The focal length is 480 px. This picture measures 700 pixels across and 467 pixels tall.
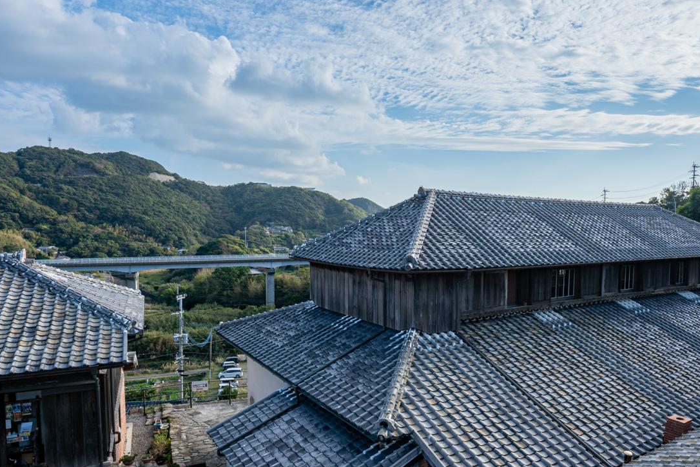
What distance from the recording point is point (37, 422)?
11759 millimetres

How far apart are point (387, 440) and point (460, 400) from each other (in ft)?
6.82

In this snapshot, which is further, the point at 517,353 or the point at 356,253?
the point at 356,253

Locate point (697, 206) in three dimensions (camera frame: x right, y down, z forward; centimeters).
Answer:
(2692, -197, 3513)

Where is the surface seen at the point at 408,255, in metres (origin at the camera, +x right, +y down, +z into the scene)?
(1.55, 0.60, 12.23)

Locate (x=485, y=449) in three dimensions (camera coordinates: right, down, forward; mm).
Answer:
(2521, 4004, 8424)

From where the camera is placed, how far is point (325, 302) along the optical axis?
16.9m

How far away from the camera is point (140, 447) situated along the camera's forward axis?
15415mm

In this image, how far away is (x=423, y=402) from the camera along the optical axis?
9.57 metres

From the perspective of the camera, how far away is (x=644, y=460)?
8.66 m

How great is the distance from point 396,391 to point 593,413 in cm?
454

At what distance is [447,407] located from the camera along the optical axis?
9.52 metres

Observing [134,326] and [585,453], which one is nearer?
[585,453]

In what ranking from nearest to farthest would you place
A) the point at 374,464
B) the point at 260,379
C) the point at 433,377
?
the point at 374,464
the point at 433,377
the point at 260,379

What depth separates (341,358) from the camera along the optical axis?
41.4 ft

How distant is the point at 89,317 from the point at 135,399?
65.1 feet

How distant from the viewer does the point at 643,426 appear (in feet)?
32.8

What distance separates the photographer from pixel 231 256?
6209 centimetres

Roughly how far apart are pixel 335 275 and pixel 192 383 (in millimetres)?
20069

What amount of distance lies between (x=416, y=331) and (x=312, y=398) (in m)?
3.14

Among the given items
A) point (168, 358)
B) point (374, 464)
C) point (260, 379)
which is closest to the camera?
point (374, 464)

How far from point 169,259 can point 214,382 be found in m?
25.8

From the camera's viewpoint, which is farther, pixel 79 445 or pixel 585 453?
pixel 79 445
